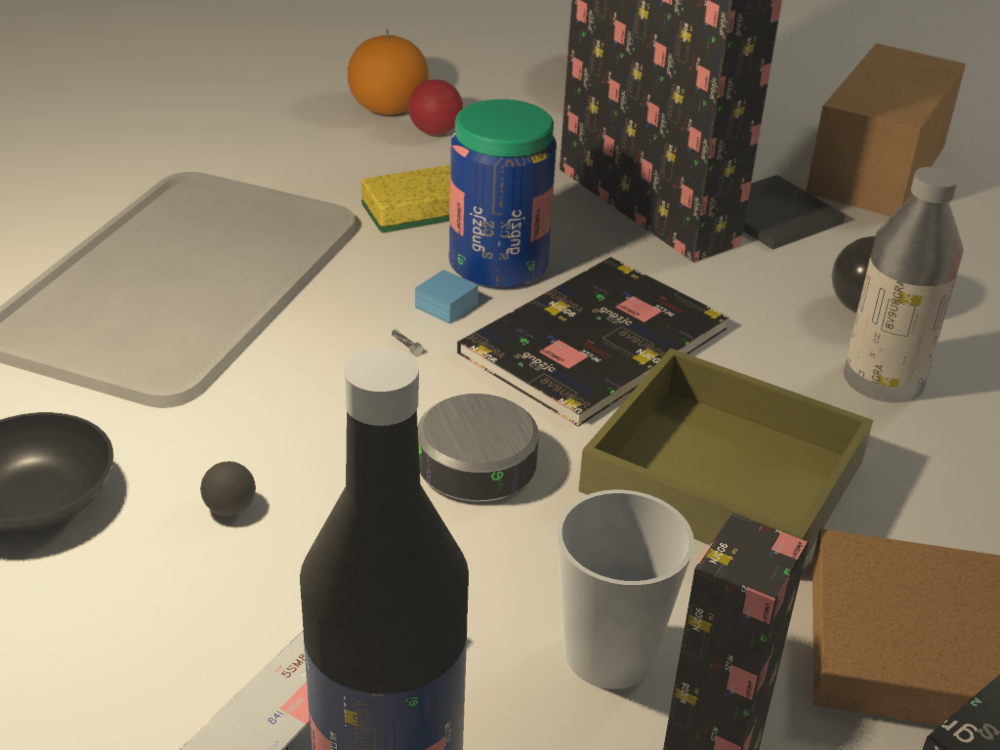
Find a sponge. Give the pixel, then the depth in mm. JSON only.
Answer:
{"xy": [407, 198], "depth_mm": 1203}

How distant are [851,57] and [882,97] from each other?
330 millimetres

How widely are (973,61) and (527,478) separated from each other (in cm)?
94.5

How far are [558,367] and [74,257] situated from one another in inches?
16.90

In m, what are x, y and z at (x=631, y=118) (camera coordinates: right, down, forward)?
(0.117, -0.228, 1.194)

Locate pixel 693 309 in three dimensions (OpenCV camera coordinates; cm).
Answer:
(15.9, -5.4, 110.3)

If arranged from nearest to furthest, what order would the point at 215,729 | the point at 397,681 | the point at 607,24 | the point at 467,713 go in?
the point at 397,681
the point at 215,729
the point at 467,713
the point at 607,24

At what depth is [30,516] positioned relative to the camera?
2.913ft

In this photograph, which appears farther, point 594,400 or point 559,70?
point 559,70

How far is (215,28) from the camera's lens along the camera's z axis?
1.56 m

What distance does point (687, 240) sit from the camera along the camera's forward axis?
118.2 centimetres

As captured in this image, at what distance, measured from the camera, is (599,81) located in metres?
1.22

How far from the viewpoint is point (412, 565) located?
0.57 metres

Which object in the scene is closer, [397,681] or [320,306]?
[397,681]

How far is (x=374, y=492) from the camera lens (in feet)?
1.82

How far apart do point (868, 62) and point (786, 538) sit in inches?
32.34

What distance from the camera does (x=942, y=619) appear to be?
81.0cm

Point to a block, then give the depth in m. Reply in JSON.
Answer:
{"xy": [446, 296], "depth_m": 1.091}

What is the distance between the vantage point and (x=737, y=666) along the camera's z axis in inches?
25.20
